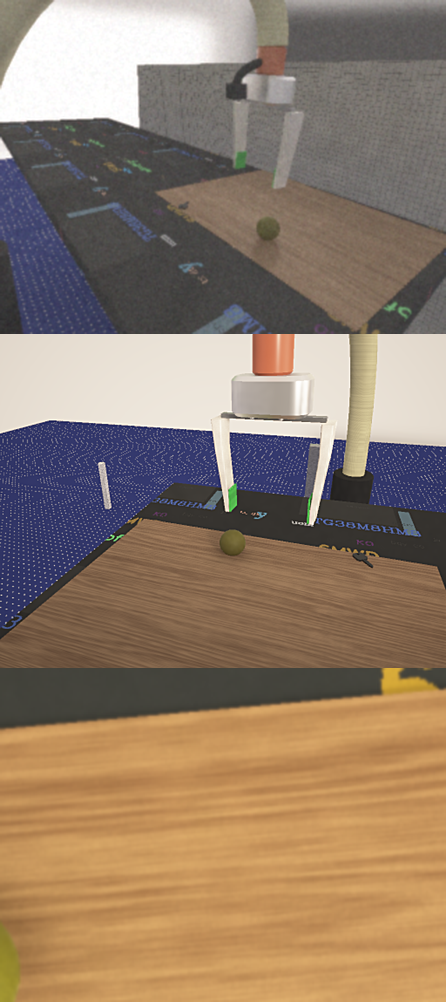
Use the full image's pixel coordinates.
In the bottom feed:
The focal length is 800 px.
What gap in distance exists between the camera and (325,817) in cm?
22.7

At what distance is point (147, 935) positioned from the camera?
0.22 m

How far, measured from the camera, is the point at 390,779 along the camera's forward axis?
228 millimetres

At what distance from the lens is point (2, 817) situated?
8.65 inches

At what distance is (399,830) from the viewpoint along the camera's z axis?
0.23 meters

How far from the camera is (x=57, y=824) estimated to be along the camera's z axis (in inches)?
8.70

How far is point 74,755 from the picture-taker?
0.22 m

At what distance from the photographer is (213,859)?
225mm
